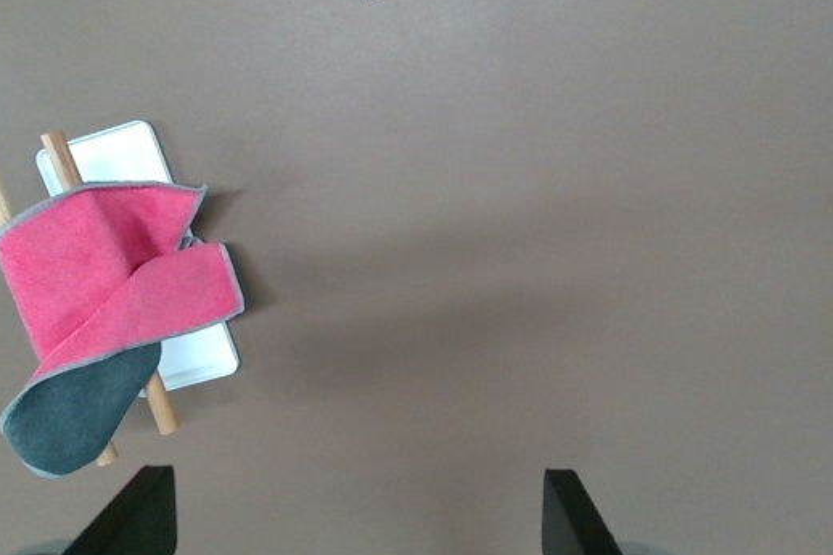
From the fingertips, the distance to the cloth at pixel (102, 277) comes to 14 inches.
